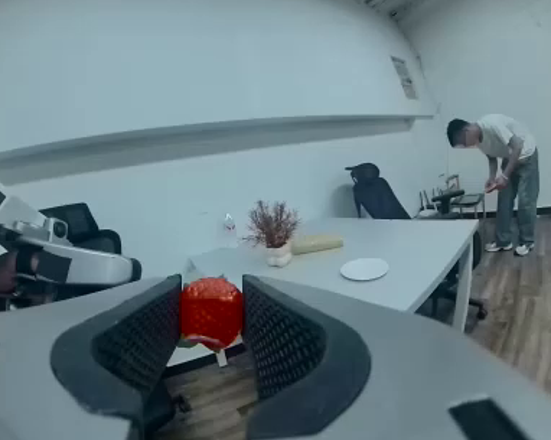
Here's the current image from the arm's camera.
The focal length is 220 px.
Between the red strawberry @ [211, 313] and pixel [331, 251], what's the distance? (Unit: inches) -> Roughly 35.3 inches in a straight line.
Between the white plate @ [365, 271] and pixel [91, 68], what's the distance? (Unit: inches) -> Roughly 58.6 inches in a straight line.
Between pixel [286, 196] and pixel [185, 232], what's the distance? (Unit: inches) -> Roughly 27.8 inches in a straight line.
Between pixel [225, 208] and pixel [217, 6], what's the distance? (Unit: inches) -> Roughly 54.2 inches in a straight line.
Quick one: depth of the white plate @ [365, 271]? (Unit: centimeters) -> Its depth is about 71.5 centimeters.
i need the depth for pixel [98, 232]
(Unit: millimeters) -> Roughly 783 millimeters from the viewpoint.
